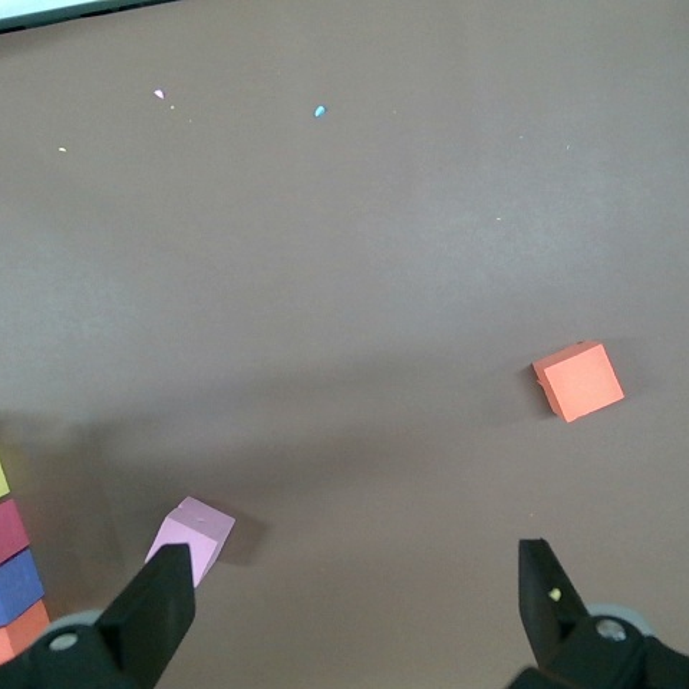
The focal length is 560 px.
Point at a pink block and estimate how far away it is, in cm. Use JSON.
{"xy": [197, 524], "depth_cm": 59.3}
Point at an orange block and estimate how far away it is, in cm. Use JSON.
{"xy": [577, 376], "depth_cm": 54.2}
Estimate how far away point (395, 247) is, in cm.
59.9
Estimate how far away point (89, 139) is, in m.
0.606
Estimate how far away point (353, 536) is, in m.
0.634
